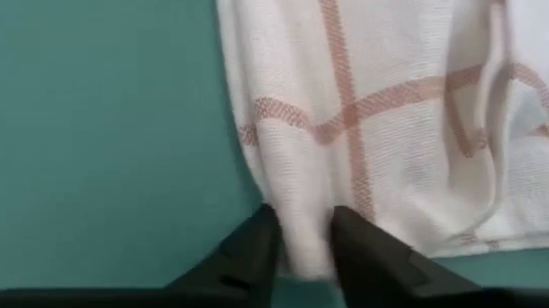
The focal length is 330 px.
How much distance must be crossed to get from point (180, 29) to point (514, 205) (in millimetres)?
125

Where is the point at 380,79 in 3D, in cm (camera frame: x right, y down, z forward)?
(3.3, -2.3, 10.3)

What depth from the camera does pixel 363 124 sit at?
10.3cm

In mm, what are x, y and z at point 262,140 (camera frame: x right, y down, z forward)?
(-3, -4, 98)

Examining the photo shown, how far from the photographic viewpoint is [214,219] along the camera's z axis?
0.10 m

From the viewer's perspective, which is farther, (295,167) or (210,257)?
(295,167)

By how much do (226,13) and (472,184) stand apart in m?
0.10

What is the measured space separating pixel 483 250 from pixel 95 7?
14.9 cm

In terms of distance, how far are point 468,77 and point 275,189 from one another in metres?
0.07

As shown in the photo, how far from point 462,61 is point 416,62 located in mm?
19

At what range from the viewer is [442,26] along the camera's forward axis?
103mm

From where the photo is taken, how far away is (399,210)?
101 millimetres

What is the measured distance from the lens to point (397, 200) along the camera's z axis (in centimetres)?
10.1

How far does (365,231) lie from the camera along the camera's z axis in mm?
82

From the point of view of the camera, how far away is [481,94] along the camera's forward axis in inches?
4.12

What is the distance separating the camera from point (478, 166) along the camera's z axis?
0.10 metres

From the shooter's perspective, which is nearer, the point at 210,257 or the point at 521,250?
the point at 210,257

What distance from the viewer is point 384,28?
0.341 ft

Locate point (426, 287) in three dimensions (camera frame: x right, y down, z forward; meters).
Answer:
(0.027, 0.023, 0.057)

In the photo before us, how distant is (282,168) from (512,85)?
0.249 feet

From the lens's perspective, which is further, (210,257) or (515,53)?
(515,53)
